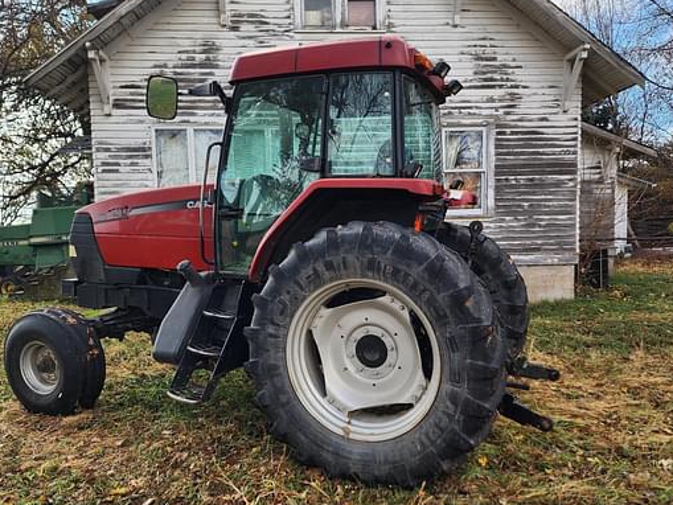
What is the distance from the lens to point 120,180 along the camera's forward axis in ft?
26.4

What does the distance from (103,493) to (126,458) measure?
0.36 meters

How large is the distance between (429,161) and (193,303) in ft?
5.83

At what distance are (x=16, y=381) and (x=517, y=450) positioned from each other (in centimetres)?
338

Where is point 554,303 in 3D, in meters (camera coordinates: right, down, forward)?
(3.56, 0.84, 8.43)

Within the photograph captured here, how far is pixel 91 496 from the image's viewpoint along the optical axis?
2514 millimetres

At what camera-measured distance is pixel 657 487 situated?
97.5 inches

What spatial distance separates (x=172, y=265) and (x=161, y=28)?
5.84 metres

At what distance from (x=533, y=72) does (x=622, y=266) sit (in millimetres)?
9735

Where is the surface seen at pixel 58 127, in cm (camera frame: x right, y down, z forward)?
(-864, -388, 1598)

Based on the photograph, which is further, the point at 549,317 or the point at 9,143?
the point at 9,143

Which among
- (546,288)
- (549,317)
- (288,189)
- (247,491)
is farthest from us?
(546,288)

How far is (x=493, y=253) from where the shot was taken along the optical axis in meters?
3.86

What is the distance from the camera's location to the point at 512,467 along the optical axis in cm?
269

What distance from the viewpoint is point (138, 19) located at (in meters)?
7.90

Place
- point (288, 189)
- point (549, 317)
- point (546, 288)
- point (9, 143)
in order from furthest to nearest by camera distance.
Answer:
1. point (9, 143)
2. point (546, 288)
3. point (549, 317)
4. point (288, 189)

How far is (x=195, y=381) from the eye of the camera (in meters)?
4.06

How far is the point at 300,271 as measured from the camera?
260cm

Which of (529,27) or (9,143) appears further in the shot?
(9,143)

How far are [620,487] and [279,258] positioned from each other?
2113mm

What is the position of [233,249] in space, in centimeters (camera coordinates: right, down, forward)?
(-66, -2, 328)

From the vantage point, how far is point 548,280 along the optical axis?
343 inches

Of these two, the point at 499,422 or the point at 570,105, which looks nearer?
the point at 499,422
